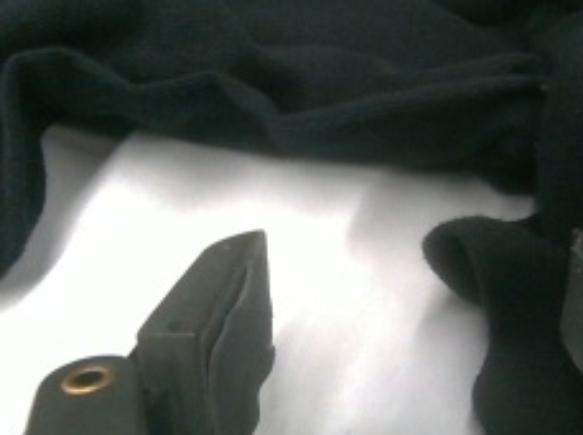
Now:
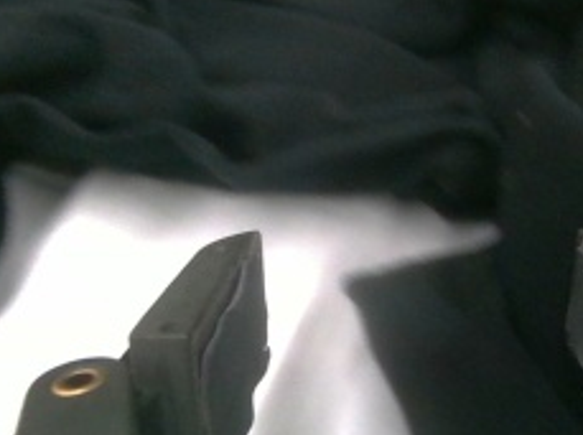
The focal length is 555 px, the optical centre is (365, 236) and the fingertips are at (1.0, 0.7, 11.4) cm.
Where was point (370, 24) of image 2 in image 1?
out of view
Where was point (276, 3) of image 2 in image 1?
out of view
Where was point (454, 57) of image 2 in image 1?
[505, 26]
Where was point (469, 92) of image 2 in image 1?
[524, 62]
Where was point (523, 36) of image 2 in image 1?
out of view
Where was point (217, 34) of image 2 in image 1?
out of view
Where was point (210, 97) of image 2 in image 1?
[253, 55]
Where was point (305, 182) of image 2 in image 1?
[350, 150]
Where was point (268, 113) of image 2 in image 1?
[313, 73]
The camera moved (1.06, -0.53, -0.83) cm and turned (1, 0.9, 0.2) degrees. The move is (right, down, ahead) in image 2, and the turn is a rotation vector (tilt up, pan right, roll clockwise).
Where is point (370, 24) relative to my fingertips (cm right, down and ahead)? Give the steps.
Same point in image 1: out of view, so can't triangulate
Estimated depth ≈ 17.2 cm
Right of the camera = (x - centre x) × depth / focal length = (370 - 365) × 17.2 / 555 = 0.2 cm
Down from the camera = (y - centre y) × depth / focal length = (24 - 236) × 17.2 / 555 = -6.6 cm
Offset = (right, down, depth) - fingertips = (0.2, -6.6, 17.2) - (1.0, 0.7, 11.4) = (-0.8, -7.3, 5.8) cm
Is that point where the fingertips would close? no
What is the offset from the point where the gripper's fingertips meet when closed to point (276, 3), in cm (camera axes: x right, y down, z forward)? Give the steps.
Same point in image 1: out of view, so can't triangulate
Estimated depth ≈ 17.4 cm
Right of the camera = (x - centre x) × depth / focal length = (276 - 365) × 17.4 / 555 = -2.8 cm
Down from the camera = (y - centre y) × depth / focal length = (3 - 236) × 17.4 / 555 = -7.3 cm
Offset = (right, down, depth) - fingertips = (-2.8, -7.3, 17.4) - (1.0, 0.7, 11.4) = (-3.8, -8.0, 6.0) cm
Is that point where the fingertips would close? no
